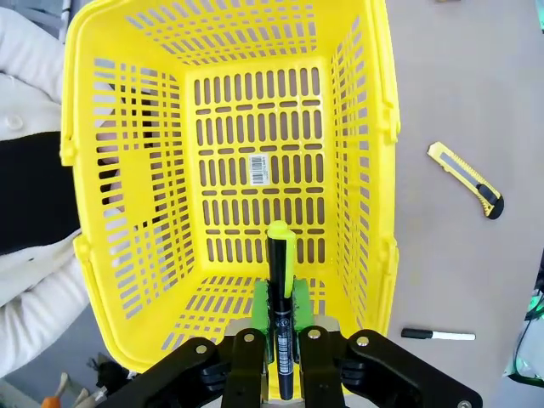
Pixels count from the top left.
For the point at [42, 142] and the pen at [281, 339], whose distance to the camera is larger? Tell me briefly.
It's the point at [42, 142].

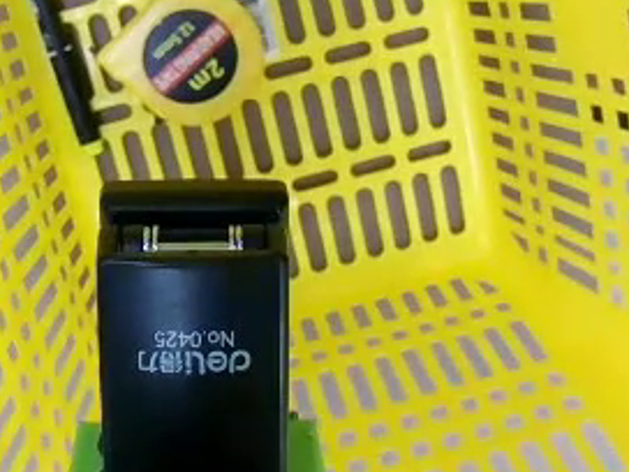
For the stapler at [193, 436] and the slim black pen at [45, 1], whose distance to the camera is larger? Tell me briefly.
It's the slim black pen.

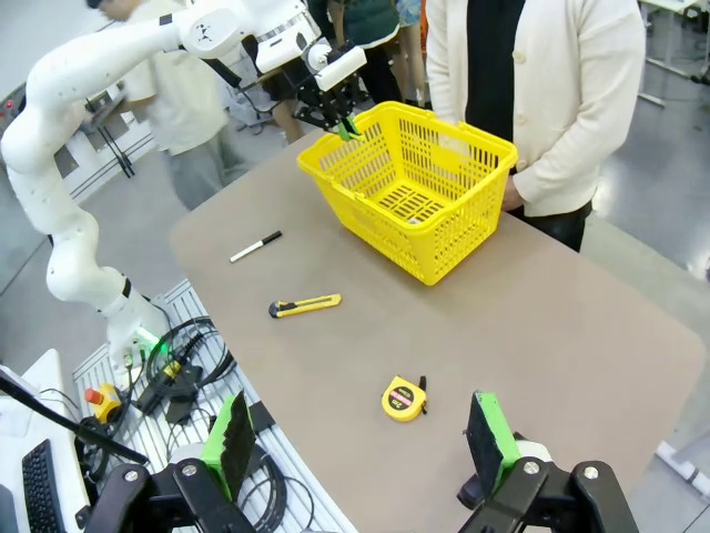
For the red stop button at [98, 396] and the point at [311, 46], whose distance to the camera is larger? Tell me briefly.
It's the red stop button at [98, 396].

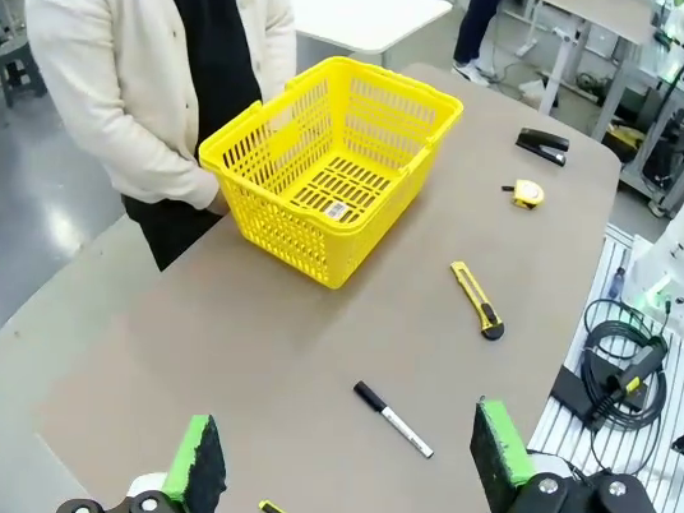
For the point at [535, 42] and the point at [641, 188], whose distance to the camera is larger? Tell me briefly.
It's the point at [535, 42].

